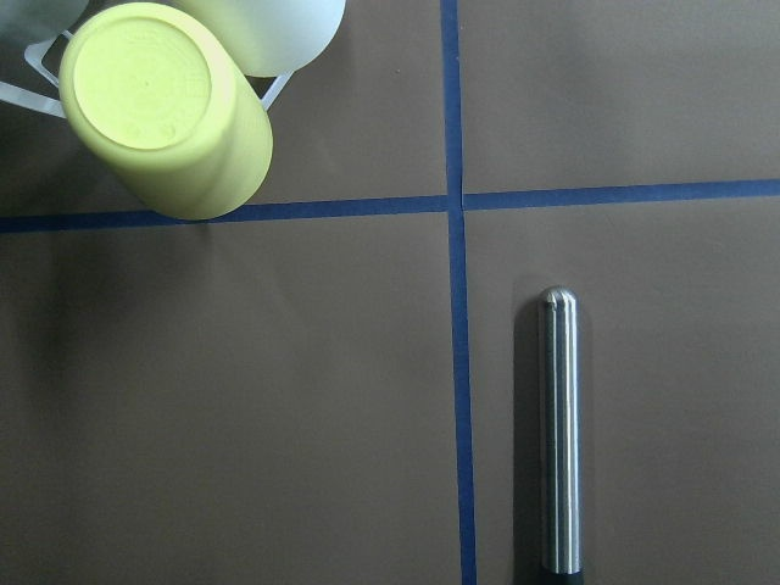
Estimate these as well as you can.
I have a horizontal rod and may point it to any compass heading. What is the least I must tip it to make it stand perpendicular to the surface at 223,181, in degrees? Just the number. 4
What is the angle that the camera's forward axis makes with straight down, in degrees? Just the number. 6
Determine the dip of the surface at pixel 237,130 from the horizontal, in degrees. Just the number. 89
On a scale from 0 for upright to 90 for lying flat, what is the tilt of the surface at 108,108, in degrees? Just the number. 76
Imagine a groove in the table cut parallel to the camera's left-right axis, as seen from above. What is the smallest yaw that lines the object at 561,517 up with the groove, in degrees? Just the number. 88
